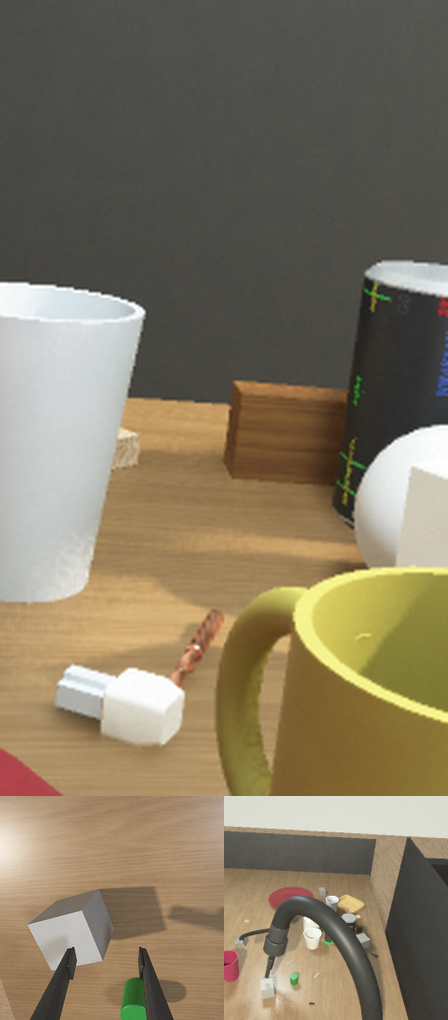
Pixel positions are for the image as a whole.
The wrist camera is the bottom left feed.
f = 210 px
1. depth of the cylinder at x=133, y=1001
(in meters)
Approximately 0.199 m
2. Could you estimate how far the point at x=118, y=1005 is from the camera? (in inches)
Approximately 9.8 in
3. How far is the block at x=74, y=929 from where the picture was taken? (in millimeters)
Approximately 156 mm
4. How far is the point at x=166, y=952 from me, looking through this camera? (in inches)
Approximately 8.3 in
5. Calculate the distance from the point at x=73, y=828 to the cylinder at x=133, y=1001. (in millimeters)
Approximately 169 mm
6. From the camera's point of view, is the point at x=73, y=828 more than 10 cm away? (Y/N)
Y
